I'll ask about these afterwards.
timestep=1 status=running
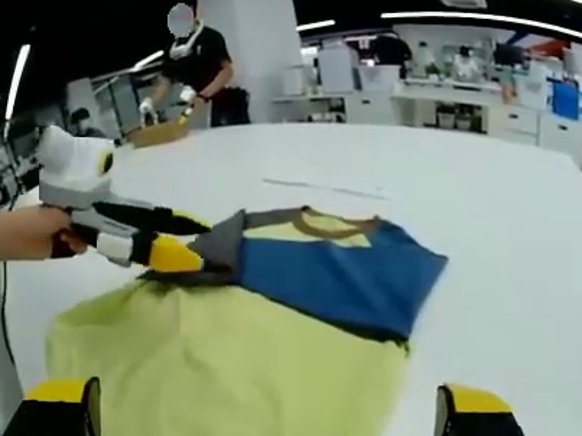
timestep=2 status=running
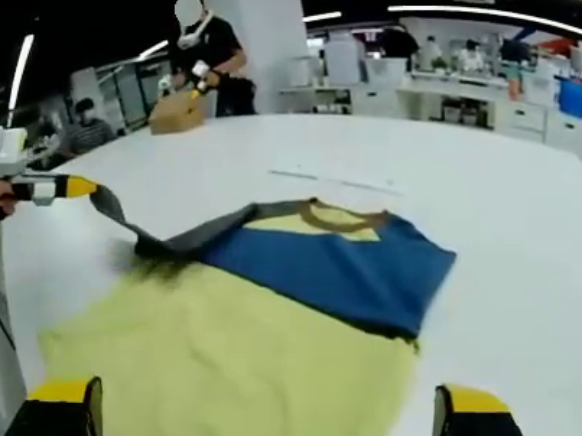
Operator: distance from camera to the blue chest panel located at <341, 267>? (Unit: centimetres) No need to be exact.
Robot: approximately 32cm
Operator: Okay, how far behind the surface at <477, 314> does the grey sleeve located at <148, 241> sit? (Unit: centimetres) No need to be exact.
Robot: approximately 18cm
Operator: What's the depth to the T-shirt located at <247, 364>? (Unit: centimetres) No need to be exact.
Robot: approximately 23cm
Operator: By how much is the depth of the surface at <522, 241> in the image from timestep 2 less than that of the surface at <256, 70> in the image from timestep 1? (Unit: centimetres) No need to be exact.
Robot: 241cm
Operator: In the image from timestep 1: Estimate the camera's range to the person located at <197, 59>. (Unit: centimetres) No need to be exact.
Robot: approximately 146cm
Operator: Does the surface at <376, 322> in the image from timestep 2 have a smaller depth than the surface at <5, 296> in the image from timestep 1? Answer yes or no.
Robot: yes
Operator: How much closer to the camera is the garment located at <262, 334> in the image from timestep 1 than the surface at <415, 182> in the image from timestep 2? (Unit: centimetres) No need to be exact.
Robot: 24cm
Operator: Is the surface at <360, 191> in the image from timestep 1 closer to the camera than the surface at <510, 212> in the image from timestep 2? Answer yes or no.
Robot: no
